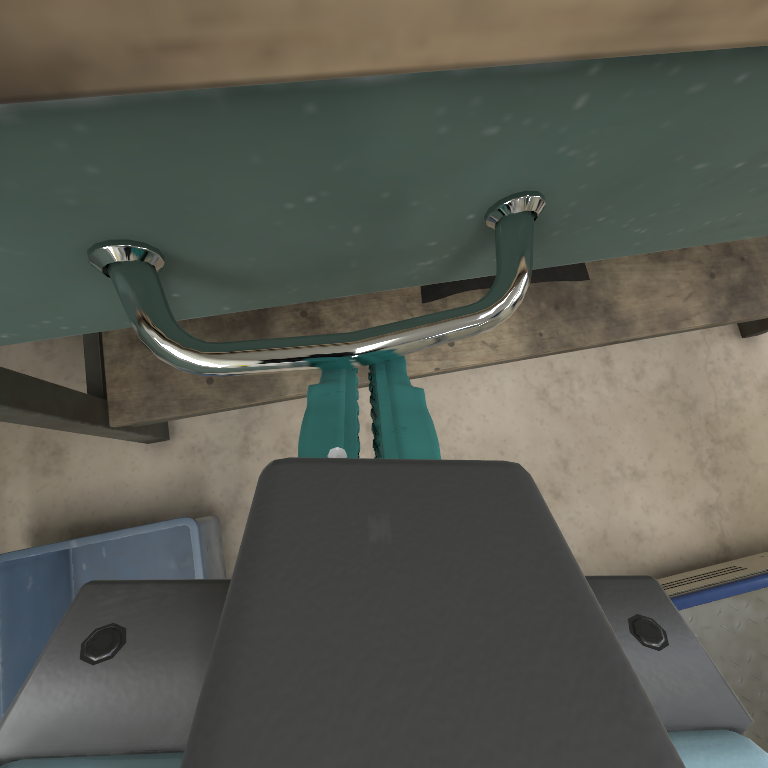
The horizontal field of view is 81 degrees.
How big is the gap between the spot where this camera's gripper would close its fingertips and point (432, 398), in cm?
80.2

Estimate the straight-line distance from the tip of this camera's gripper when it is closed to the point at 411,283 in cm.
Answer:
5.4

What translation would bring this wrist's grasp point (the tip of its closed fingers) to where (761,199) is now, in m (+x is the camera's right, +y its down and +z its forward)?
(0.167, -0.067, 0.019)

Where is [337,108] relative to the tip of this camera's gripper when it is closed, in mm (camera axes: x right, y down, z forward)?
(-2, -50, -71)

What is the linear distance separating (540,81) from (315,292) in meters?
0.116

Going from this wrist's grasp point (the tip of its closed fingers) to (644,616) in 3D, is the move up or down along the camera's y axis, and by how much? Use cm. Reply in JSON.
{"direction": "down", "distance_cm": 4.1}

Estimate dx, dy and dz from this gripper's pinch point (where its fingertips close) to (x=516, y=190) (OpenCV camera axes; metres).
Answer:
(0.051, -0.052, -0.025)

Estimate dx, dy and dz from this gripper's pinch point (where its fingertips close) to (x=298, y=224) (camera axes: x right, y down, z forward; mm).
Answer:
(-19, -40, -30)

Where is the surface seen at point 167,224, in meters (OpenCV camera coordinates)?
(-0.061, -0.045, 0.126)

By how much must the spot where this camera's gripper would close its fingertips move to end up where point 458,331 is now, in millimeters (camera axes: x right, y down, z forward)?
(32, -6, -28)

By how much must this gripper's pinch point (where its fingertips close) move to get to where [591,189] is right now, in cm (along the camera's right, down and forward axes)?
(7.9, -5.6, -1.6)

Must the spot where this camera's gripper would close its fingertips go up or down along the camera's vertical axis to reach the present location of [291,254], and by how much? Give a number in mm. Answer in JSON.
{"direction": "up", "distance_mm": 35}

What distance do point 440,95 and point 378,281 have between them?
0.319 feet

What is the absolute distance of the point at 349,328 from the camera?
71.7cm

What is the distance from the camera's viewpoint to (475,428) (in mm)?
958

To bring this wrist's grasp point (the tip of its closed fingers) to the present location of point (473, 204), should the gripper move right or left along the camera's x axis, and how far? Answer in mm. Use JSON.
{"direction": "right", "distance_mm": 38}

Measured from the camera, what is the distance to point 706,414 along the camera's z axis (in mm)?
1018

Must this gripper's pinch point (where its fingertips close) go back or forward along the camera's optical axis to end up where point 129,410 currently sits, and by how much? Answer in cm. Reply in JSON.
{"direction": "forward", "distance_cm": 49.0}

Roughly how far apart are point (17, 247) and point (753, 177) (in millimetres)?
247

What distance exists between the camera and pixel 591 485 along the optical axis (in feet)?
3.145
